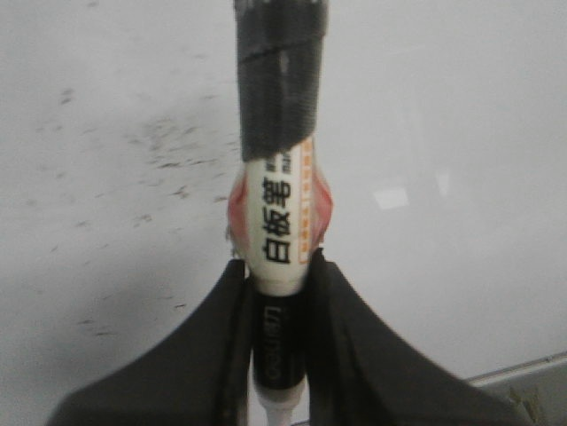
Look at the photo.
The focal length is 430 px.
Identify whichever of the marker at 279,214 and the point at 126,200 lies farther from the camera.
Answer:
point at 126,200
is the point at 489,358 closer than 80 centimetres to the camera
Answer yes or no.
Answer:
yes
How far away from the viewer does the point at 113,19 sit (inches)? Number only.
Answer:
6.7
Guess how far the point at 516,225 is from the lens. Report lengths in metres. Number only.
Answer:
0.281
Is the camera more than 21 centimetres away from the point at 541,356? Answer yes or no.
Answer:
yes
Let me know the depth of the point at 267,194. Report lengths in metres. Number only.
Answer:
0.095
